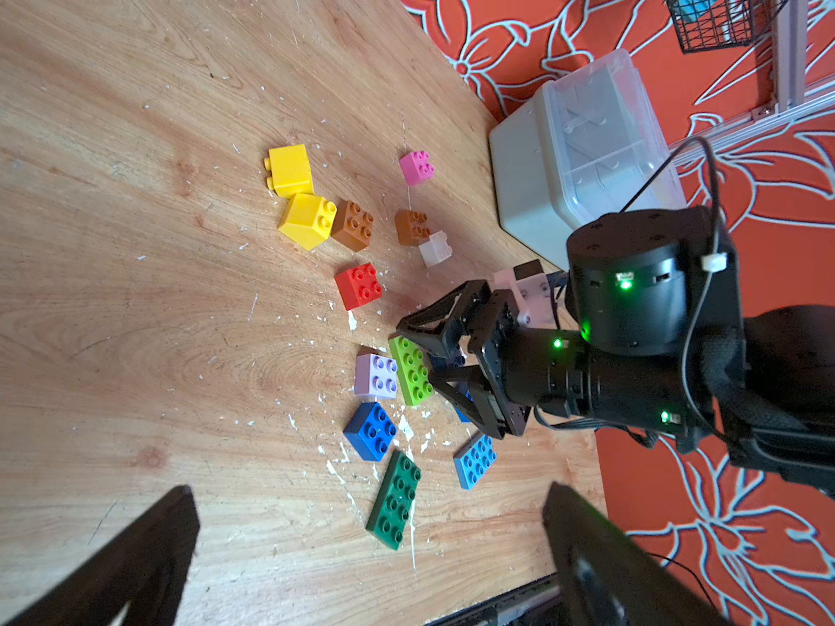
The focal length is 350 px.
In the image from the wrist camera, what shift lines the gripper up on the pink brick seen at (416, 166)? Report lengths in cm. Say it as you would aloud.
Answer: Right: six centimetres, then up: four centimetres.
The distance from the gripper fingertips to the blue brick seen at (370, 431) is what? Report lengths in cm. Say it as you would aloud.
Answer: Nineteen centimetres.
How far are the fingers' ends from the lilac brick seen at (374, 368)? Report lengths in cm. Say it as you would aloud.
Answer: Twenty-one centimetres.
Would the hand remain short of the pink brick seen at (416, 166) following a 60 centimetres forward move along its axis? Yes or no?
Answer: No.
